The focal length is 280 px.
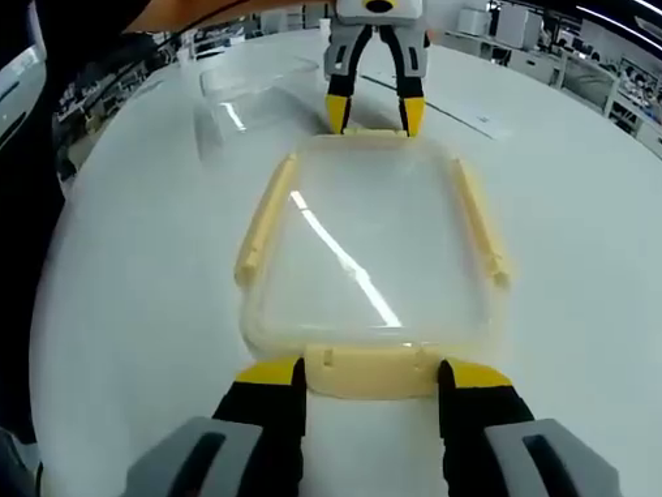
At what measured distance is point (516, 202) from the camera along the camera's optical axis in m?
0.194

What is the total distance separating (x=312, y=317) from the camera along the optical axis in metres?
0.147

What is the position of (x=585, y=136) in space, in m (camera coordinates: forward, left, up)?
(0.304, -0.451, 0.206)

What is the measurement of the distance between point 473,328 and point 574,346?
7.2 cm

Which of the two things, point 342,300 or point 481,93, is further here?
point 481,93

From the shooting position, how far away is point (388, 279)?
158 millimetres

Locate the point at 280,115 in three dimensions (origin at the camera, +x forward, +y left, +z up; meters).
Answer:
(0.333, 0.072, 0.175)

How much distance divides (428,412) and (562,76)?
7.411 ft

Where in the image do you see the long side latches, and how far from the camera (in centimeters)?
[266, 217], 18.6 centimeters

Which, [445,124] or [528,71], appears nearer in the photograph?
[445,124]

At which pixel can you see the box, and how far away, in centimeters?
(369, 231), 18.5 centimeters

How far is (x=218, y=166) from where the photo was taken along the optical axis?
0.262m

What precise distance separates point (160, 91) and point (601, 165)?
1078mm

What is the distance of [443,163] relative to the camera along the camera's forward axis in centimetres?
23.4

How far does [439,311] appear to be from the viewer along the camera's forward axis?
141 mm

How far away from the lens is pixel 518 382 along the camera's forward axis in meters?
0.107

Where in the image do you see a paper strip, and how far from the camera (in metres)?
(480, 123), 0.298 metres

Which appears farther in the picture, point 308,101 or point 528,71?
point 528,71

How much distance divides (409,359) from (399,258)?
0.070 metres

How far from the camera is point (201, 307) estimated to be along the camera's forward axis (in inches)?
6.15
